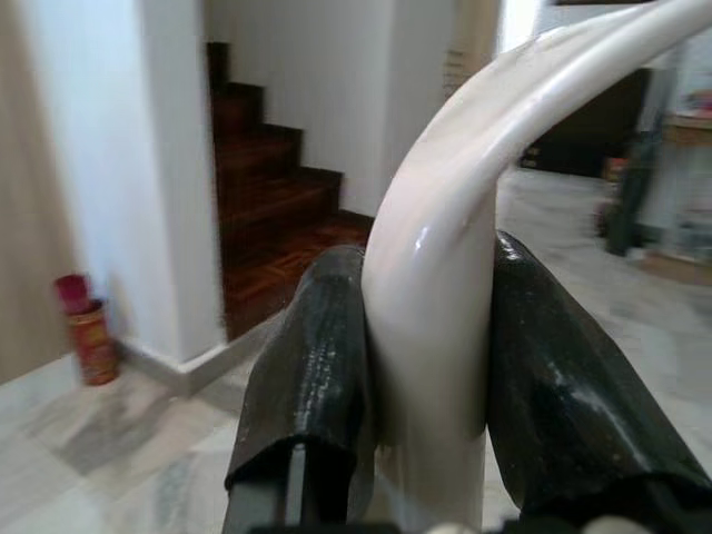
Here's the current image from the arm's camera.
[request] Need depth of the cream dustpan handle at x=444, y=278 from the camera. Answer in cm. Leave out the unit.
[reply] 6.1
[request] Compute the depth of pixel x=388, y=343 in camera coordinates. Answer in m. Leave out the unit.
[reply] 0.066
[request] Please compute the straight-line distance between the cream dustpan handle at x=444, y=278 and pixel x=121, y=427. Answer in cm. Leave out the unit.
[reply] 120.8
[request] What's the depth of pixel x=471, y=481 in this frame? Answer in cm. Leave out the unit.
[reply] 7.9
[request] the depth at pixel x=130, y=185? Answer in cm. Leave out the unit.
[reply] 96.9
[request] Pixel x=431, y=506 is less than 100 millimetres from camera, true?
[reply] Yes
